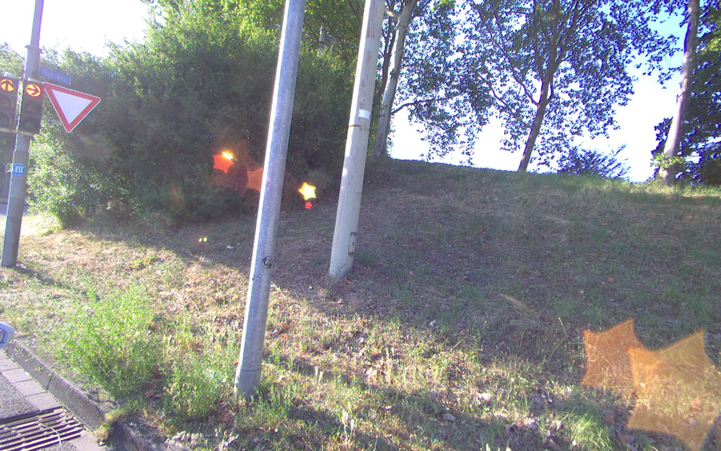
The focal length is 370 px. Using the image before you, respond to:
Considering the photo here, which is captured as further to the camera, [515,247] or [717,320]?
[515,247]

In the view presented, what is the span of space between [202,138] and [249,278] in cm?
487

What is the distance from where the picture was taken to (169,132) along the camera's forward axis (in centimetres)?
831

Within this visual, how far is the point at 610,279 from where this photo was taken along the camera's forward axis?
5.60 meters

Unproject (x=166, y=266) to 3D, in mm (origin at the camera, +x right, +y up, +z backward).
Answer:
(-3522, -539, -6655)

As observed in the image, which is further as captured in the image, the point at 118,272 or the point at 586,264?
the point at 118,272

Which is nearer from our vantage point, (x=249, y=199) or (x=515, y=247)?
(x=515, y=247)

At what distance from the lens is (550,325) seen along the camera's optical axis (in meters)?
4.34

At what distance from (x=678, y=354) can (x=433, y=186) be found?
7.99 metres

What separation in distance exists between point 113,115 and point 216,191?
123 inches

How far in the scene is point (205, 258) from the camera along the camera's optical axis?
6899 millimetres

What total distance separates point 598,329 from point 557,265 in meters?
2.18

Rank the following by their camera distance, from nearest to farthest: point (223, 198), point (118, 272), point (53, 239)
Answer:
point (118, 272)
point (223, 198)
point (53, 239)

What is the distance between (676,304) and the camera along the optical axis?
15.5 ft

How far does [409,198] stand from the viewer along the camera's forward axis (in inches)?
393

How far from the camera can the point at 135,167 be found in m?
8.79

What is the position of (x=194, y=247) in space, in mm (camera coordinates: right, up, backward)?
(-3342, -231, -7389)

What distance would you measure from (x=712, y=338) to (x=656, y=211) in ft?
17.4

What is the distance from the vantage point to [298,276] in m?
5.82

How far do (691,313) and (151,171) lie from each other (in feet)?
34.4

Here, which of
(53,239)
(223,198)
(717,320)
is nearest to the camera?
(717,320)

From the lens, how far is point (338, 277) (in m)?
5.57

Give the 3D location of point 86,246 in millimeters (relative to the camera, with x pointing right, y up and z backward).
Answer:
(-6134, -237, -8257)
